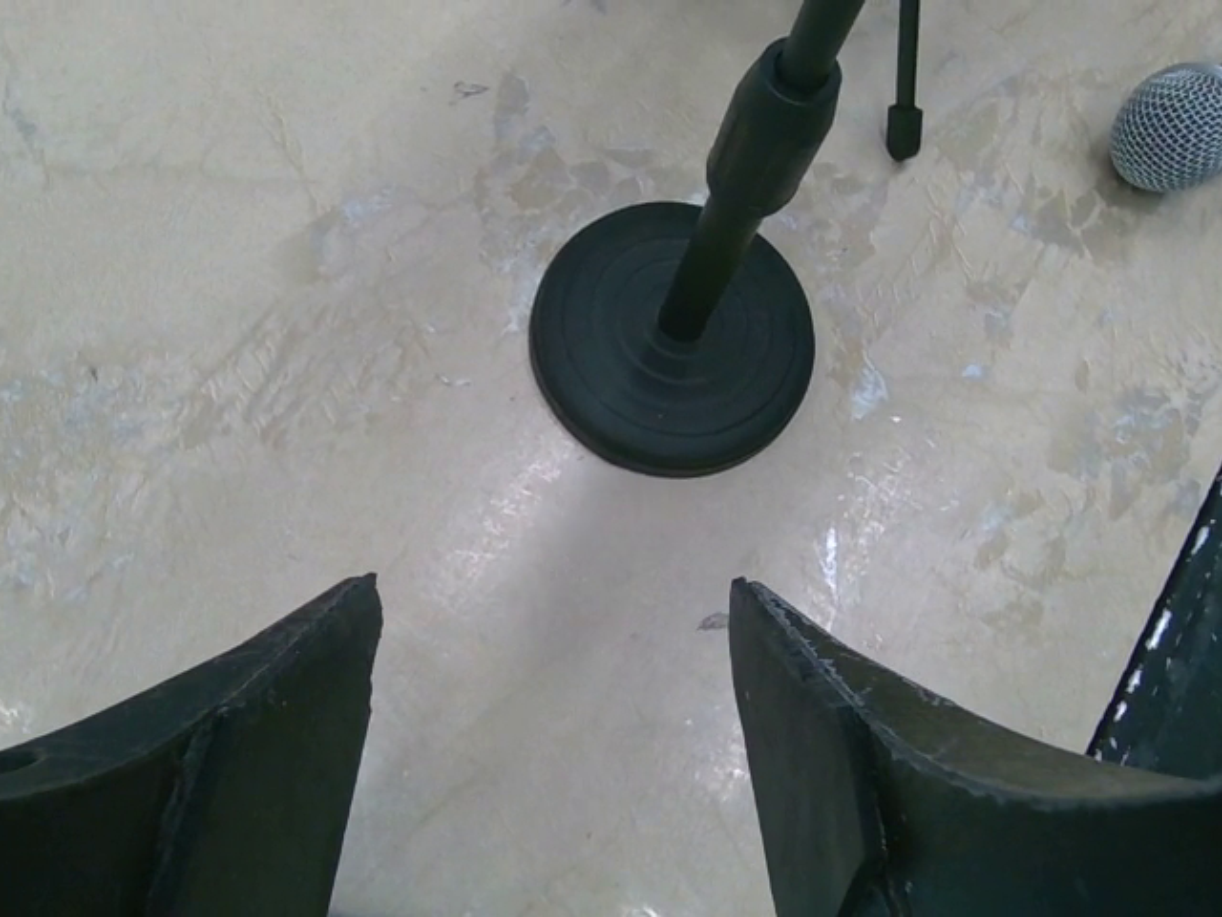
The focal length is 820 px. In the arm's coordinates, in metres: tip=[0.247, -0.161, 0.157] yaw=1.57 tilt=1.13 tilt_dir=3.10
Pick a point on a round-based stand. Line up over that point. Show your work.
Round-based stand: at (671, 405)
Going straight down, the gripper lands at: (536, 652)
Error right in the image ≈ 0.048 m
Error up in the image ≈ 0.089 m
Image right, in the arm's axes = (cos(yaw), sin(yaw)) = (cos(1.57), sin(1.57)) = (0.001, 1.000)
Image up, in the arm's axes = (-sin(yaw), cos(yaw)) = (-1.000, 0.001)
Move = error right × image right + error up × image up = 0.048 × (0.001, 1.000) + 0.089 × (-1.000, 0.001) = (-0.089, 0.048) m
Goal = tip + move = (0.247, -0.161) + (-0.089, 0.048) = (0.158, -0.113) m
Length of the move = √((-0.089)² + 0.048²) = 0.101 m
Lined up before the move (within 0.02 m)? 0.101 ≥ 0.02, so no
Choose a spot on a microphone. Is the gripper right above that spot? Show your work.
Microphone: at (1194, 113)
Going straight down, the gripper lands at: (536, 652)
Error right in the image ≈ 0.258 m
Error up in the image ≈ 0.209 m
Image right, in the arm's axes = (cos(yaw), sin(yaw)) = (cos(1.57), sin(1.57)) = (0.001, 1.000)
Image up, in the arm's axes = (-sin(yaw), cos(yaw)) = (-1.000, 0.001)
Move = error right × image right + error up × image up = 0.258 × (0.001, 1.000) + 0.209 × (-1.000, 0.001) = (-0.209, 0.258) m
Goal = tip + move = (0.247, -0.161) + (-0.209, 0.258) = (0.038, 0.097) m
Length of the move = √((-0.209)² + 0.258²) = 0.332 m
Lined up (within 0.02 m)? 0.332 ≥ 0.02, so no
